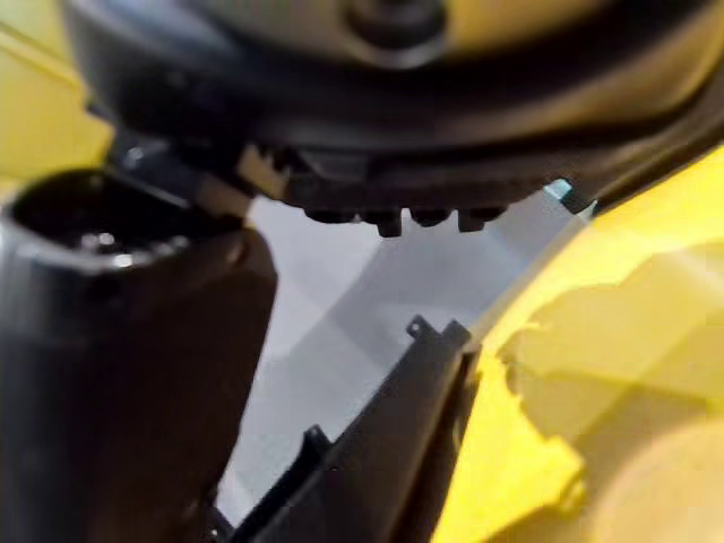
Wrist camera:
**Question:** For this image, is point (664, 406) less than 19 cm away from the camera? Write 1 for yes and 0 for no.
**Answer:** 1

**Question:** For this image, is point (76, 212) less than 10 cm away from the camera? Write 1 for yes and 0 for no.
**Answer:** 1

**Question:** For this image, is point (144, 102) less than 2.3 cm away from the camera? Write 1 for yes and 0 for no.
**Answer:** 0

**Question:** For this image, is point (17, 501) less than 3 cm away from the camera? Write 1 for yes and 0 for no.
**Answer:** 0

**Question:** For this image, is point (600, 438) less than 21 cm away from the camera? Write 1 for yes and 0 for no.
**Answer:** 1

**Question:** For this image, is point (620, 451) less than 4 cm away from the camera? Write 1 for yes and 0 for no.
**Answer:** 0

